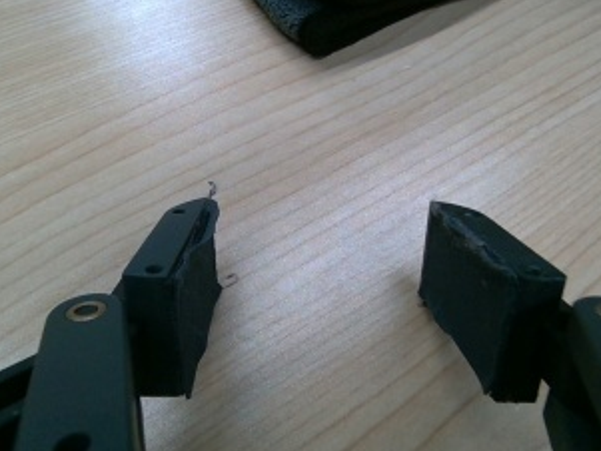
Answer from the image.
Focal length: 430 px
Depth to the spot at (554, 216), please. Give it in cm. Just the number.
12.6

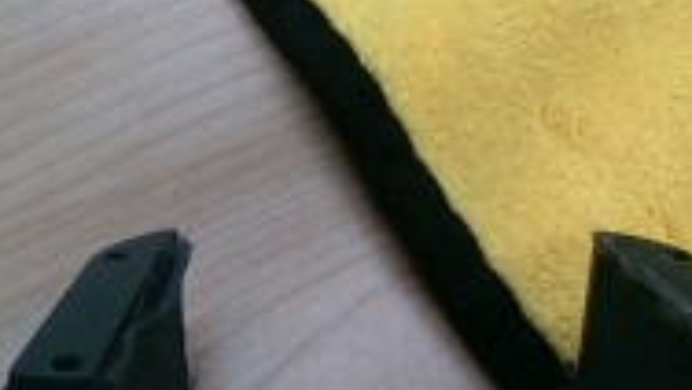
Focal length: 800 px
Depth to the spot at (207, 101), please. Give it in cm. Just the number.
13.7

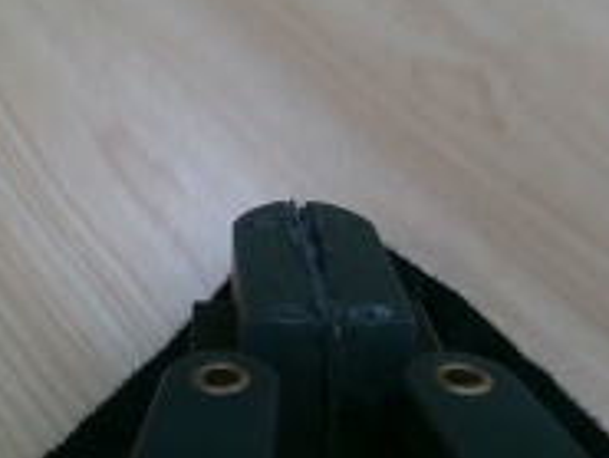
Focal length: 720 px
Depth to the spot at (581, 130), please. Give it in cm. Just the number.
14.4

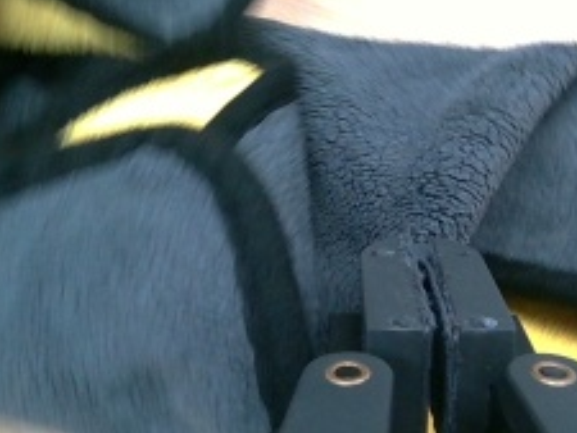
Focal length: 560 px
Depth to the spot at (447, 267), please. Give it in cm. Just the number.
8.8

